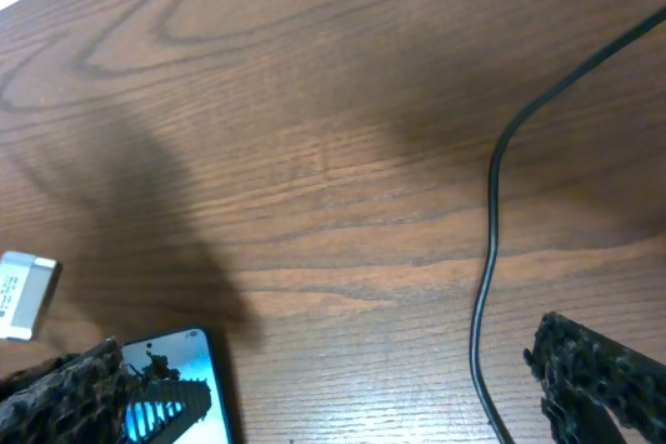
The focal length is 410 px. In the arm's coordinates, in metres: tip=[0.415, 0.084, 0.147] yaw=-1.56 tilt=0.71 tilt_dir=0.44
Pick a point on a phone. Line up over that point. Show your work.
Phone: at (191, 417)
Spot straight below the gripper: (406, 328)
Gap right in the picture ≈ -0.105 m
Gap up in the picture ≈ -0.045 m
Picture right, in the arm's axes = (cos(yaw), sin(yaw)) = (cos(-1.56), sin(-1.56)) = (0.011, -1.000)
Picture up, in the arm's axes = (-sin(yaw), cos(yaw)) = (1.000, 0.011)
Move = gap right × picture right + gap up × picture up = -0.105 × (0.011, -1.000) + (-0.045) × (1.000, 0.011) = (-0.046, 0.105) m
Target = tip + move = (0.415, 0.084) + (-0.046, 0.105) = (0.369, 0.189) m
Distance to move = √((-0.046)² + 0.105²) = 0.115 m
Lined up to begin with (within 0.02 m)? 0.115 ≥ 0.02, so no
